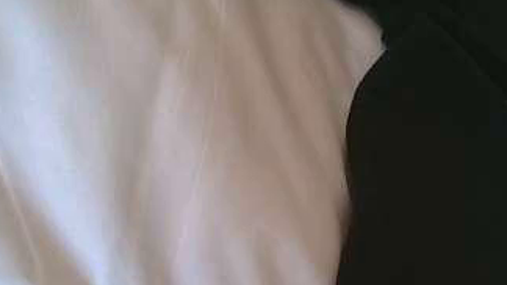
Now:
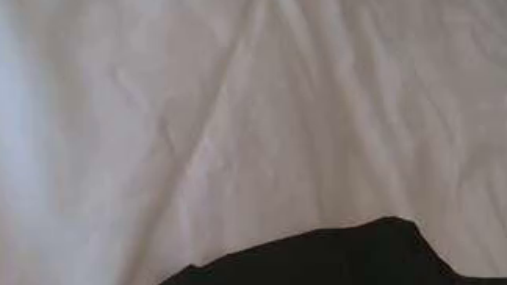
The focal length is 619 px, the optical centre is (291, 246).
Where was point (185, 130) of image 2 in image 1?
out of view
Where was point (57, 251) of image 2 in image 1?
out of view
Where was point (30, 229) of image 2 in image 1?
out of view
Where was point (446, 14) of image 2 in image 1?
out of view
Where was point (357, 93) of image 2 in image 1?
out of view
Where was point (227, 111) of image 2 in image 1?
out of view
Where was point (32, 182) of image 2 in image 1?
out of view
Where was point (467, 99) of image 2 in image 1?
out of view
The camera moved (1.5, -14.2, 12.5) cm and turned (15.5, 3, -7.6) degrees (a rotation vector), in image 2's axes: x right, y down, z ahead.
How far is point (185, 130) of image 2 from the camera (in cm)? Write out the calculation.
Match in image 1: out of view, so can't triangulate
Depth ≈ 26.6 cm
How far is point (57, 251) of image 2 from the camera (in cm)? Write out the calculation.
Match in image 1: out of view, so can't triangulate
Depth ≈ 20.5 cm
